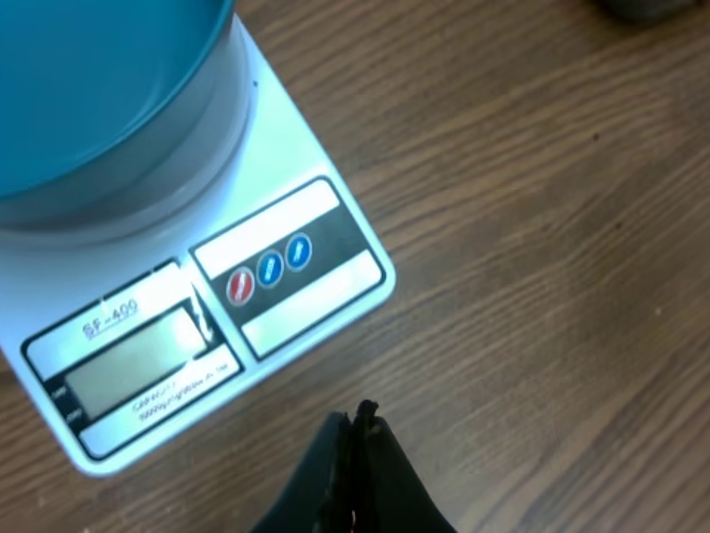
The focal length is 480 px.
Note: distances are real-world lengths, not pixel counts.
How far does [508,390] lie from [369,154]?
0.134 m

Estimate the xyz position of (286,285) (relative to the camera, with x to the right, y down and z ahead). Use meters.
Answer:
(-0.029, 0.008, 0.207)

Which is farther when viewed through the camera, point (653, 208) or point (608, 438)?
point (653, 208)

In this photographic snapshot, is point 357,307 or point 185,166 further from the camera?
point 357,307

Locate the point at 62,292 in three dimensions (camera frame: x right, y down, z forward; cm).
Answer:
(-11.5, 1.0, 19.0)

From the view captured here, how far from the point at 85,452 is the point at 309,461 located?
156mm

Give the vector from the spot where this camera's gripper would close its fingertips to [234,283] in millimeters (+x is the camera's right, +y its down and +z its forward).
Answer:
(-51, -27, 107)

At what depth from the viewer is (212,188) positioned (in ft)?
0.671

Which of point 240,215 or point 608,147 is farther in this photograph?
point 608,147

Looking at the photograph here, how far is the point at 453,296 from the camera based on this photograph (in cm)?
23.4

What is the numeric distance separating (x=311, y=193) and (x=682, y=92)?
23.1 centimetres

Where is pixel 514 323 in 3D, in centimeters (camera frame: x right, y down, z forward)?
(7.8, 2.8, 23.6)

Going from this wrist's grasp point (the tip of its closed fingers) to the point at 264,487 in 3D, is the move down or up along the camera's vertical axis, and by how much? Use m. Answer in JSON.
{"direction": "down", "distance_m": 0.061}

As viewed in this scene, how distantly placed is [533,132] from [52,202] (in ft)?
0.738

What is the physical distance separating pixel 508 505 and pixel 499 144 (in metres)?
0.178

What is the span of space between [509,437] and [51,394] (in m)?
0.196

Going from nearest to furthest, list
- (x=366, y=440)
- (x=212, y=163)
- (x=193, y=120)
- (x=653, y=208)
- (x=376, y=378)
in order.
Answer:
(x=366, y=440) → (x=193, y=120) → (x=212, y=163) → (x=376, y=378) → (x=653, y=208)

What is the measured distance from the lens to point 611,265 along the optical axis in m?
0.249

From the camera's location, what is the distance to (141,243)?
19.7 centimetres

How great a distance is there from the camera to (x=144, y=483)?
201 mm

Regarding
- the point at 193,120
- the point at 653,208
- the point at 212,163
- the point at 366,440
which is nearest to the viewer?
the point at 366,440

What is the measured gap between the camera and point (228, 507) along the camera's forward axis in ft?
0.667

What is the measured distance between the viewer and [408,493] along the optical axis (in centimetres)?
6.2

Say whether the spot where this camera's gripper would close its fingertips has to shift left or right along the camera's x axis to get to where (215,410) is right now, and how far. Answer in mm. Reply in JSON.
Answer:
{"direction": "left", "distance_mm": 58}

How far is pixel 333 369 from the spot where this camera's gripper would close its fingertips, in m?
0.126

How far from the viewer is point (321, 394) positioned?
0.713 feet

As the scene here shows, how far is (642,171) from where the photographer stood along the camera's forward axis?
262 mm
